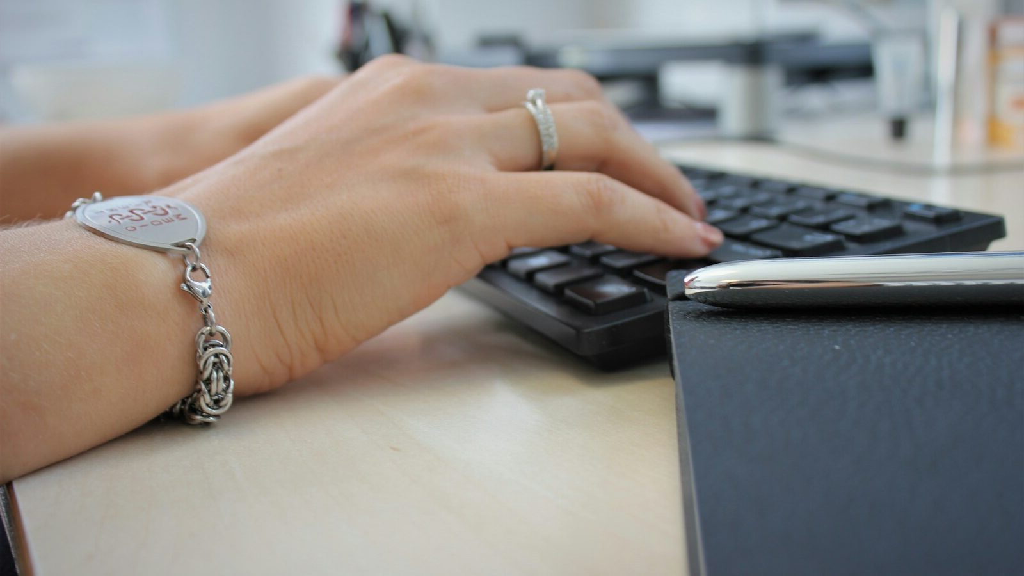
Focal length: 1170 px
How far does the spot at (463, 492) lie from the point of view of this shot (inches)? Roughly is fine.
Depth: 10 inches.
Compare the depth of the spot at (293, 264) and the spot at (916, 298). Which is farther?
It would be the spot at (293, 264).
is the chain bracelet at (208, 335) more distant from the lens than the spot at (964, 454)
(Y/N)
Y
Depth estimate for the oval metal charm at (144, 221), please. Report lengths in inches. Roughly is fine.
Roughly 12 inches from the viewpoint.
